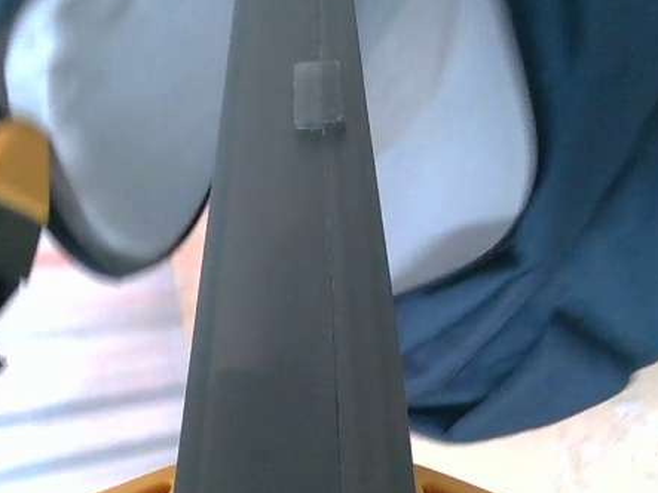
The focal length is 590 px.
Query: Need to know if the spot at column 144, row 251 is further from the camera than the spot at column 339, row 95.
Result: Yes
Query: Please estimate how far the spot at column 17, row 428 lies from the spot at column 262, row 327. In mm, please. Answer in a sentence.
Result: Going straight from the spot at column 17, row 428 to the spot at column 262, row 327 covers 825 millimetres.
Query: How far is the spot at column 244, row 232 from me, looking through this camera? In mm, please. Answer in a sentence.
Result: Measured from the camera, the spot at column 244, row 232 is 87 millimetres away.
